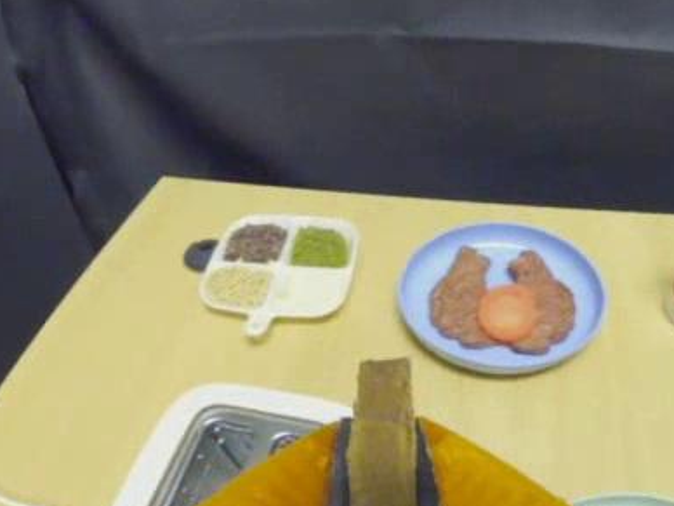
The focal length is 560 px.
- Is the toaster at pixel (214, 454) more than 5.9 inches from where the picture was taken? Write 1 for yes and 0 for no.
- 1
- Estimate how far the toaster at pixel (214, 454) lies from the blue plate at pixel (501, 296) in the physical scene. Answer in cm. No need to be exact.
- 33 centimeters
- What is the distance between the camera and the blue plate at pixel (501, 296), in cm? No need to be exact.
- Looks like 52 centimeters.
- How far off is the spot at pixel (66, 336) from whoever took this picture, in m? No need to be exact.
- I'd estimate 0.54 meters.
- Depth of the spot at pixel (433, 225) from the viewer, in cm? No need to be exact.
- Its depth is about 65 centimeters.
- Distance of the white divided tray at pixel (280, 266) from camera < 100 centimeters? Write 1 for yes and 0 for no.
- 1
